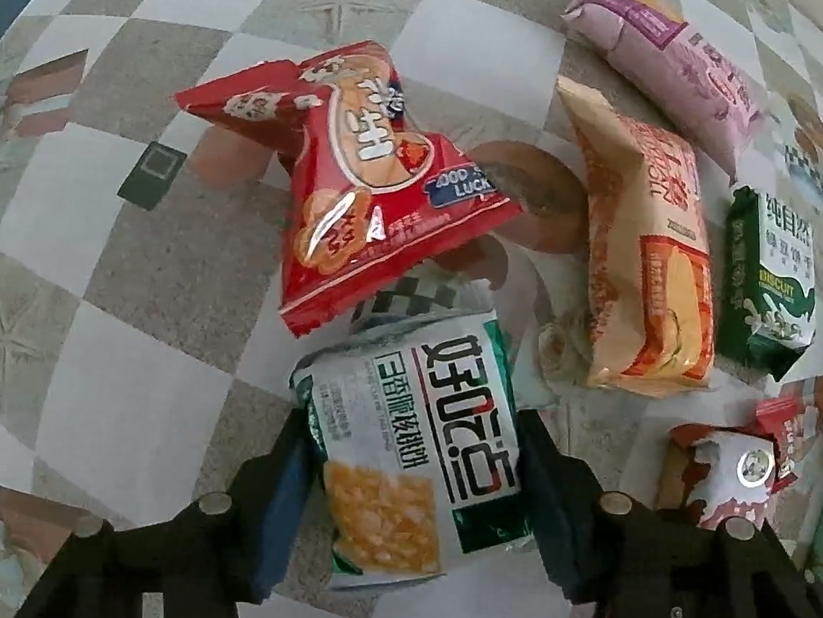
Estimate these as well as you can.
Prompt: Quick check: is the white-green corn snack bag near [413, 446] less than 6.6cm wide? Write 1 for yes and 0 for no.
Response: 1

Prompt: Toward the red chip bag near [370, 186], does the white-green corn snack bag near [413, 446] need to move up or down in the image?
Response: up

